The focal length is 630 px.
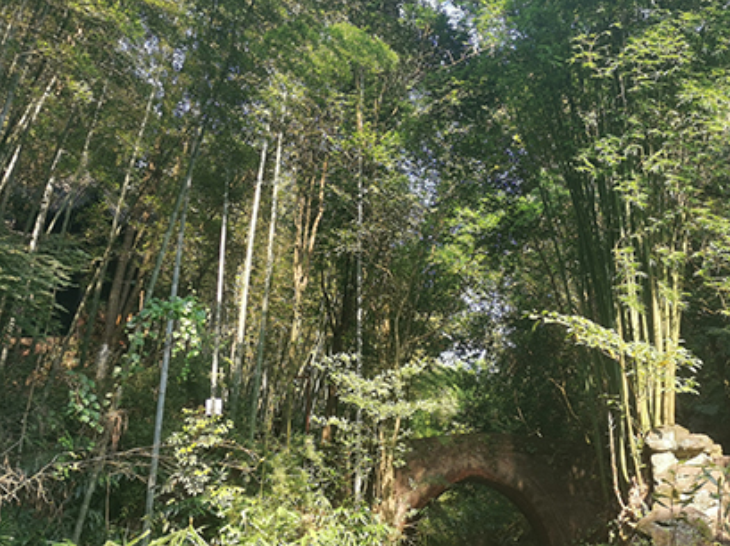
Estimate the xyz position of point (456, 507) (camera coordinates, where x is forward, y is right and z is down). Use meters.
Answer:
(10.54, 1.55, 3.96)

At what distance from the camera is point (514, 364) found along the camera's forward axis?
8012mm

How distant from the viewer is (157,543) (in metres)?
4.13

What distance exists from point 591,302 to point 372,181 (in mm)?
2720

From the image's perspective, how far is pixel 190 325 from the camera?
13.3 feet

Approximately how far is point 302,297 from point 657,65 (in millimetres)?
4333

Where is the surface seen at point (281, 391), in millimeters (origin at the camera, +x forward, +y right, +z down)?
(8687, -1133, 1624)

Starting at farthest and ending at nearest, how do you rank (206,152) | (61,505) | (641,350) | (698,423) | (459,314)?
(698,423) > (459,314) > (206,152) > (61,505) > (641,350)

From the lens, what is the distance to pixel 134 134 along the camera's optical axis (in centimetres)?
656

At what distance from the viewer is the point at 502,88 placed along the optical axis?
6003 mm

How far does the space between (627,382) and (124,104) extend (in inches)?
212

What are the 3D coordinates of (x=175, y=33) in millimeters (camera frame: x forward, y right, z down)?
(5757, -1684, -2150)

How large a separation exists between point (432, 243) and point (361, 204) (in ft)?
3.36

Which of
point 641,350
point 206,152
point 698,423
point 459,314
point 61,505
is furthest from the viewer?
point 698,423

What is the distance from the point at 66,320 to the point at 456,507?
722cm

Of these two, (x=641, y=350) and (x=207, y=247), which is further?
(x=207, y=247)

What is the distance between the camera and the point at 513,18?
18.5 feet

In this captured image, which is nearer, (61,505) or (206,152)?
(61,505)

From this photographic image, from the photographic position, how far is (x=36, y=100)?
5.63 metres

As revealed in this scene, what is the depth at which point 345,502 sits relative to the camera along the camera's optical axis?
19.7 ft

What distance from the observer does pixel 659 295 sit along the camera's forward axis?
5063 millimetres

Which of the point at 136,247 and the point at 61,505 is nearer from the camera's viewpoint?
the point at 61,505

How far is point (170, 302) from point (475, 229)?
3.98 metres
